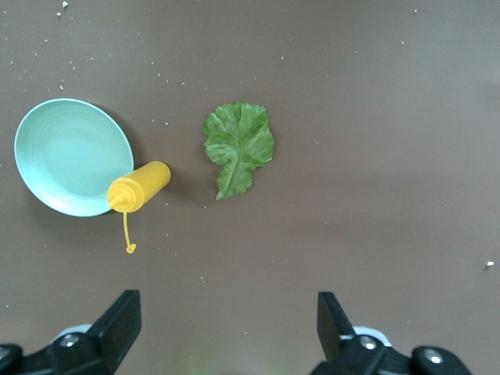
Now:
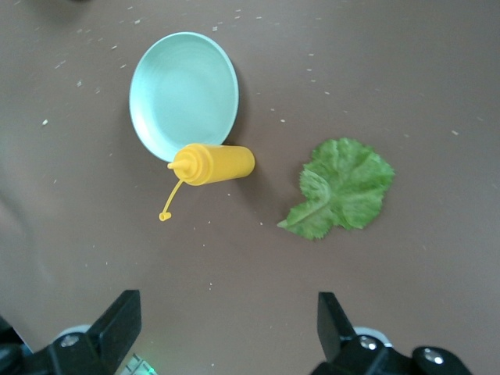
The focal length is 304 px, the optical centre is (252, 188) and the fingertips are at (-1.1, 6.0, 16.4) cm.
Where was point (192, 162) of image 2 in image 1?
[124, 194]
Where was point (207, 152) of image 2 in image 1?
[129, 180]
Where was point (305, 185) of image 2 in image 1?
[214, 157]
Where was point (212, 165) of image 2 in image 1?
[139, 187]
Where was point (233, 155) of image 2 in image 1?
[149, 171]
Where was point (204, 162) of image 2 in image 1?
[132, 188]
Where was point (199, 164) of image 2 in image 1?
[130, 191]
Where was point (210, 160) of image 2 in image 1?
[136, 184]
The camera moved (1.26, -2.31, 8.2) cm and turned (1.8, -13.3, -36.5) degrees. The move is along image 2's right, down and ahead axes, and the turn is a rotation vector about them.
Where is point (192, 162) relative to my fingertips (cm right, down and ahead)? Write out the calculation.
Same point in image 1: (124, 194)
Lens distortion: small
With the camera's turn undone = (124, 194) rotated by (-1.8, 13.3, 36.5) degrees = (214, 151)
Shift in x = 214 − 192 = 22 px
Pixels from centre = 214 − 252 = -38 px
Depth = (focal length × move right − pixels from centre × move ahead) ÷ shift = (304 × 1.26 − (-38) × 8.2) ÷ 22 = (383.04 − (-311.6)) ÷ 22 = 694.64 ÷ 22 = 31.6 cm
Right of the camera = (x − centre x) × depth ÷ focal length = (192 − 252) × 31.6 ÷ 304 = -6.2 cm
Down from the camera = (y − centre y) × depth ÷ focal length = (162 − 188) × 31.6 ÷ 304 = -2.7 cm
From the fingertips = (right, down, depth) − fingertips = (-6.2, -2.7, 31.6) − (-1.1, 6.0, 16.4) = (-5.1, -8.7, 15.2) cm
Between the fingers? no
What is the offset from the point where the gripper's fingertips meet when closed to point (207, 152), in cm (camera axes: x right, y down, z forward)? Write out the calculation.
Same point in image 1: (129, 180)
Lens distortion: small
With the camera's turn undone = (129, 180) rotated by (-1.8, 13.3, 36.5) degrees = (225, 143)
Shift in x = 225 − 207 = 18 px
Pixels from centre = 225 − 252 = -27 px
Depth = (focal length × move right − pixels from centre × move ahead) ÷ shift = (304 × 1.26 − (-27) × 8.2) ÷ 18 = (383.04 − (-221.4)) ÷ 18 = 604.44 ÷ 18 = 33.6 cm
Right of the camera = (x − centre x) × depth ÷ focal length = (207 − 252) × 33.6 ÷ 304 = -5.0 cm
Down from the camera = (y − centre y) × depth ÷ focal length = (152 − 188) × 33.6 ÷ 304 = -4.0 cm
From the fingertips = (right, down, depth) − fingertips = (-5.0, -4.0, 33.6) − (-1.1, 6.0, 16.4) = (-3.9, -10.0, 17.2) cm
Between the fingers? no
